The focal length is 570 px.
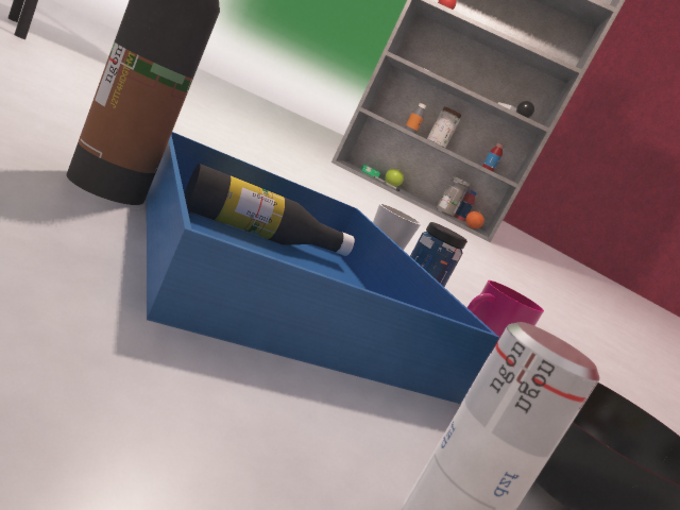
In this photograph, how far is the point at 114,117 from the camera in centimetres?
59.7

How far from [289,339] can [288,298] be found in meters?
0.037

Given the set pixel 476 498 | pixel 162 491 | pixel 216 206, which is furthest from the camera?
pixel 216 206

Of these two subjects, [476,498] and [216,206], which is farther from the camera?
[216,206]

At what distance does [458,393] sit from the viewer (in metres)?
0.535

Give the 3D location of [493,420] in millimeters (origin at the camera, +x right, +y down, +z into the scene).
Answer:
(79, 86, 295)

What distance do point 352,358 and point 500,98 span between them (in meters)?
2.129

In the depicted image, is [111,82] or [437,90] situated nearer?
[111,82]

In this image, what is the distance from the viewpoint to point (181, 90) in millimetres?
619

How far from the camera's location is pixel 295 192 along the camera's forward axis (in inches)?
32.74

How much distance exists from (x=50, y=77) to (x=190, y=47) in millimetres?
731

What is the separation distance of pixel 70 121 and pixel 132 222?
0.395 meters

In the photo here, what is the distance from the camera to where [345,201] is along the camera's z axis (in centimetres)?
145.7

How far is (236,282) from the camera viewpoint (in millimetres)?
425

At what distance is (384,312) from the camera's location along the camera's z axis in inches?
18.72

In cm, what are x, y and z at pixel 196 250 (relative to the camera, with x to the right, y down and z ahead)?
(-10.3, -0.3, 40.6)

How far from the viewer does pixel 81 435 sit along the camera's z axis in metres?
0.279
